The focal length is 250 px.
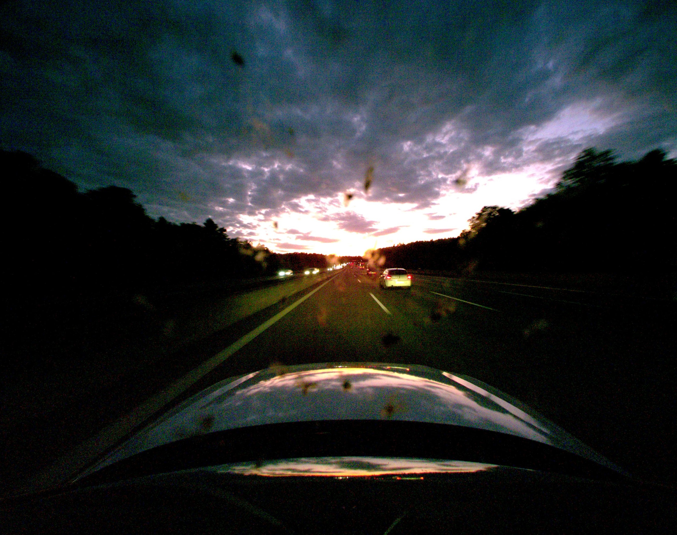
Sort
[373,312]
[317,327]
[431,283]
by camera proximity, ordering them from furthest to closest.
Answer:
[431,283] → [373,312] → [317,327]

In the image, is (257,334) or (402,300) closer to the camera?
(257,334)

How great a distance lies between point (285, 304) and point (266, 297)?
0.84m

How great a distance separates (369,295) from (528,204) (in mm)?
62387

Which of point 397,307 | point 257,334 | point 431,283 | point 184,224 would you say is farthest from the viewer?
point 184,224

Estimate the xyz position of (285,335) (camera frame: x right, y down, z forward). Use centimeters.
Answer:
(-128, 154, 566)

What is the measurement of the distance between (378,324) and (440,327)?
1515 millimetres

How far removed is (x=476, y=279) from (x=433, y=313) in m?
20.4

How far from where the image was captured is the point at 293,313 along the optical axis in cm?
839

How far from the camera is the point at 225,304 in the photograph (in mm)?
7059

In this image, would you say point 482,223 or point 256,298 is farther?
point 482,223

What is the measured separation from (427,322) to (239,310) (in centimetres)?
550

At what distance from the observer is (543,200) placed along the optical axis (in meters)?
55.6

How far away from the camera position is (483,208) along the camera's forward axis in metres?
63.2

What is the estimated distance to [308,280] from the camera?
2195cm

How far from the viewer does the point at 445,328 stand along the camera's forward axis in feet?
19.8

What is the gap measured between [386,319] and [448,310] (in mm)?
2469

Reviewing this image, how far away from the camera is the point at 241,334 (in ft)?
19.1

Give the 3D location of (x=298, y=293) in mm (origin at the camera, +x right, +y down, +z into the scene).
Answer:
(-2657, 1600, 14883)

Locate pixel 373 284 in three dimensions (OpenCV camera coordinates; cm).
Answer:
(250, 155, 2101)

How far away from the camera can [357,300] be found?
1140cm

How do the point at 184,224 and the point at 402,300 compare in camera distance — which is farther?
the point at 184,224

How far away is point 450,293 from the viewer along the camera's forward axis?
13116 mm
